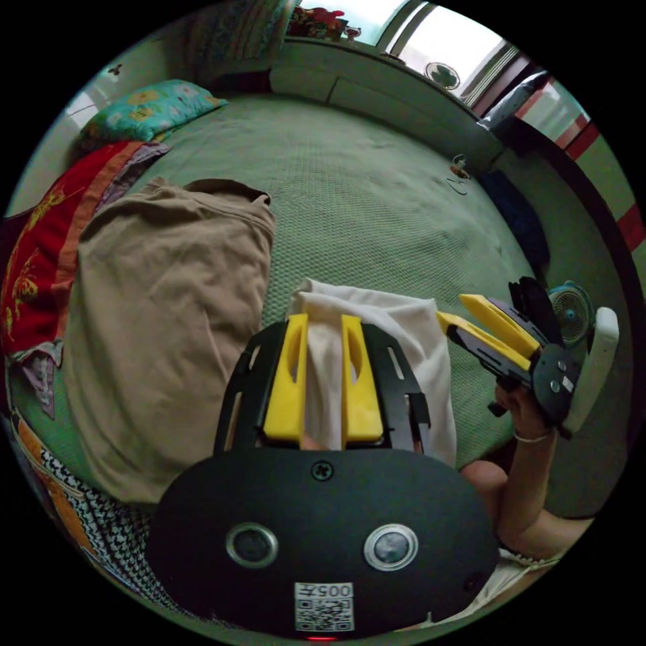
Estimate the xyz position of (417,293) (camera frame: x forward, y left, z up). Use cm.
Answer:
(31.1, -16.3, 6.2)

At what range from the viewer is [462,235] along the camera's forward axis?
1.453ft

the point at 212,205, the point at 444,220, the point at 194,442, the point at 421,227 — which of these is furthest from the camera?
the point at 444,220

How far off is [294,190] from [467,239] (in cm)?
51.4

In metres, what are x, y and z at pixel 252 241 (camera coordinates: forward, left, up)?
(0.191, 0.083, 0.097)

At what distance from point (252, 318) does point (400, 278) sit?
0.25 metres

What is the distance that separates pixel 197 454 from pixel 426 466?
19.4cm

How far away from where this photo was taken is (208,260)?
0.534 ft

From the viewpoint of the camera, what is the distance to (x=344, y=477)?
1.76 inches

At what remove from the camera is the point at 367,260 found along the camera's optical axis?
295 mm

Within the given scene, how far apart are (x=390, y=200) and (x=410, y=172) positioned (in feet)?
1.03

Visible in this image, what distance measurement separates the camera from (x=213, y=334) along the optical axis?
162 millimetres

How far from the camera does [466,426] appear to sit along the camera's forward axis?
279 mm

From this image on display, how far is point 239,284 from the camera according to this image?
0.18m

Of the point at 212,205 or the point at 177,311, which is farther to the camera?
the point at 212,205

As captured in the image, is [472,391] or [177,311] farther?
[472,391]

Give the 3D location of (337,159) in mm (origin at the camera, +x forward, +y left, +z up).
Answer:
(377, -30, 438)

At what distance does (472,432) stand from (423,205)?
575mm

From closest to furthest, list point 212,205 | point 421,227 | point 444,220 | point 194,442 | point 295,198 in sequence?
point 194,442, point 212,205, point 295,198, point 421,227, point 444,220

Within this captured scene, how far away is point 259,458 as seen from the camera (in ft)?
0.16

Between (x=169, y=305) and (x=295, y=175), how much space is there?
1.156ft

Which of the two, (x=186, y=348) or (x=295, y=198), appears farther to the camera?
(x=295, y=198)

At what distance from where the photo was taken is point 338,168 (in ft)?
1.19
